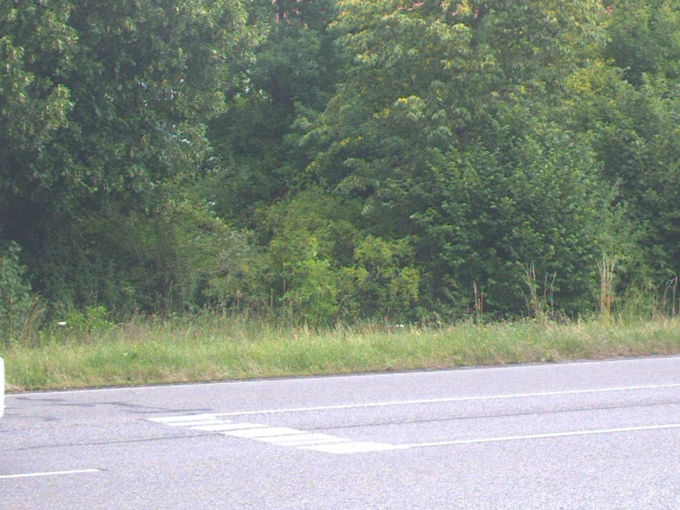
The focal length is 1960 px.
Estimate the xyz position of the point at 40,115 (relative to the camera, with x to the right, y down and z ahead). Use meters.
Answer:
(-3.98, -1.85, 26.23)

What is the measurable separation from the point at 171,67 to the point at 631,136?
823 cm

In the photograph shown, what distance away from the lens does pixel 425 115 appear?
29.8 meters

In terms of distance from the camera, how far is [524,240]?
29417mm

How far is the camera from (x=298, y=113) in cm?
3720

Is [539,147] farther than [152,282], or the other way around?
[152,282]

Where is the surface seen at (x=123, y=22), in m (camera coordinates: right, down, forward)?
(-3.17, -3.39, 28.85)

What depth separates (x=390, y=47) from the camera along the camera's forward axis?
31.1m

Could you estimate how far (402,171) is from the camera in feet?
102

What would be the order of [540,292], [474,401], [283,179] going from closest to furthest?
[474,401], [540,292], [283,179]

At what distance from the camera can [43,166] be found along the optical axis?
27.9 m

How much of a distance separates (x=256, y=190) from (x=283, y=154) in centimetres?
106

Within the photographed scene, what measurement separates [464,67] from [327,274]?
421 centimetres

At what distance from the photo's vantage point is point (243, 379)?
64.4 ft

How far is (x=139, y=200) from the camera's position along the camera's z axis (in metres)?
31.3

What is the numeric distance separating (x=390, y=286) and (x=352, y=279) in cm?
60

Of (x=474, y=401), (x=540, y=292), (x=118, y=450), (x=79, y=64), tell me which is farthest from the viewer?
(x=540, y=292)

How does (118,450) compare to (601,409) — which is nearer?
(118,450)

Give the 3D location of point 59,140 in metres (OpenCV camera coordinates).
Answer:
(-3.91, -1.59, 27.51)

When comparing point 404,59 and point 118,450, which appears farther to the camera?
point 404,59

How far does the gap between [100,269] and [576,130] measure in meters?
8.03

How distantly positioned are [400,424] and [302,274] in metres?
15.1

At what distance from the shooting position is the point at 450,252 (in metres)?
29.8
